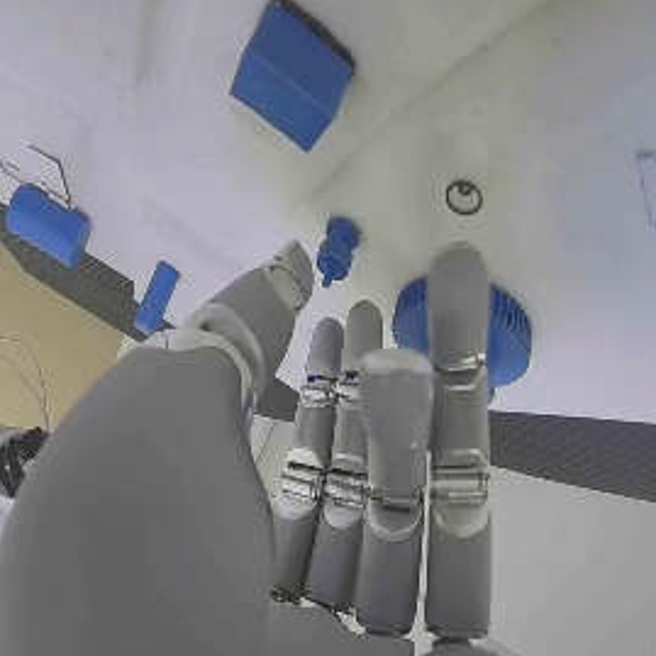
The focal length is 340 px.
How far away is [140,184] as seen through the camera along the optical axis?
14.4cm

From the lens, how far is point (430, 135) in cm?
8.5

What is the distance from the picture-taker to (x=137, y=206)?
0.16 metres

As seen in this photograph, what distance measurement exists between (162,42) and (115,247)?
18.2 cm

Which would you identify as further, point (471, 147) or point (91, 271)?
point (91, 271)

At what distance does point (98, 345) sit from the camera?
4.895 feet

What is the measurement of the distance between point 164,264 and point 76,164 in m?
0.07

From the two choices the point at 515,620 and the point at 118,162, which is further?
the point at 515,620

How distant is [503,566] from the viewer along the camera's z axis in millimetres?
719

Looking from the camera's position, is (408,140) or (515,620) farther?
(515,620)

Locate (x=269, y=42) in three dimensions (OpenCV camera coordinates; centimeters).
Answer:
(-0.9, -4.8, 6.1)

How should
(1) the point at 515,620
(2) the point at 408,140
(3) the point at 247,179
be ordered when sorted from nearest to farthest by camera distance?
(2) the point at 408,140, (3) the point at 247,179, (1) the point at 515,620

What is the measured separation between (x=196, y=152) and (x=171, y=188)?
0.113 feet

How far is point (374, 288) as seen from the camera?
0.15m

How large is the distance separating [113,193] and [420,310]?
16.5 cm

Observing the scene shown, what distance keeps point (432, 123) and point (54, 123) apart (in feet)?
0.48

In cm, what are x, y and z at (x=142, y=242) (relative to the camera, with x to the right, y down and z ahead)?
(-10.7, -4.5, 17.6)

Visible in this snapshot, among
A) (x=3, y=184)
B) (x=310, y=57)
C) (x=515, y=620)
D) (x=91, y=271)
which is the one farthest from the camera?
(x=515, y=620)

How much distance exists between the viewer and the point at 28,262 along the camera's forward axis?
418 mm

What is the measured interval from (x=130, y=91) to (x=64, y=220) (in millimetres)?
136

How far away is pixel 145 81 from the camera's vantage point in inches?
3.65

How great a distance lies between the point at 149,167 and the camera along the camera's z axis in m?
0.13

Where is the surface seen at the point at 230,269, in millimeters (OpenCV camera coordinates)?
(-52, -27, 177)
